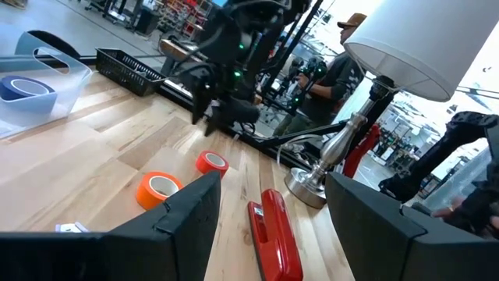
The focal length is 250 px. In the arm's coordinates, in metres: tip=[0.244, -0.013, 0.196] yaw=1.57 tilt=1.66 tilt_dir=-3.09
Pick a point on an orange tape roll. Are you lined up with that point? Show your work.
Orange tape roll: pixel (160, 184)
Where the gripper would land if it went straight down: below the picture
Offset right in the picture ≈ -0.071 m
Offset up in the picture ≈ 0.237 m
Picture right, in the arm's axes = (cos(yaw), sin(yaw)) = (cos(1.57), sin(1.57)) = (0.001, 1.000)
Picture up, in the arm's axes = (-sin(yaw), cos(yaw)) = (-1.000, 0.001)
Move = offset right · picture right + offset up · picture up = -0.071 · (0.001, 1.000) + 0.237 · (-1.000, 0.001) = (-0.237, -0.071) m
Goal = tip + move = (0.244, -0.013) + (-0.237, -0.071) = (0.007, -0.084) m
Distance to move = √((-0.237)² + (-0.071)²) = 0.247 m
Lined up (within 0.02 m)? 0.247 ≥ 0.02, so no
